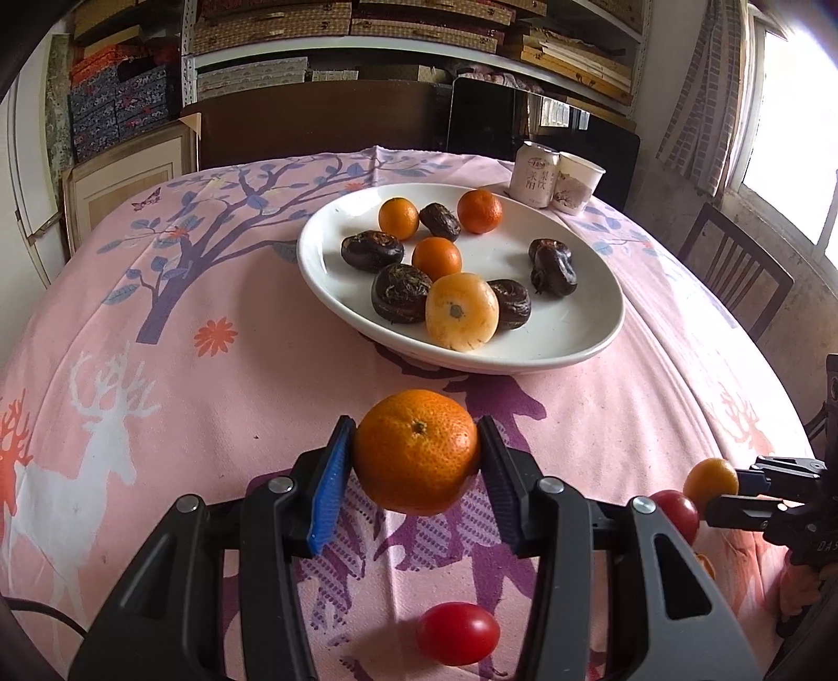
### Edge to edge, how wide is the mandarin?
0.043 m

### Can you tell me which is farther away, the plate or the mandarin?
the plate

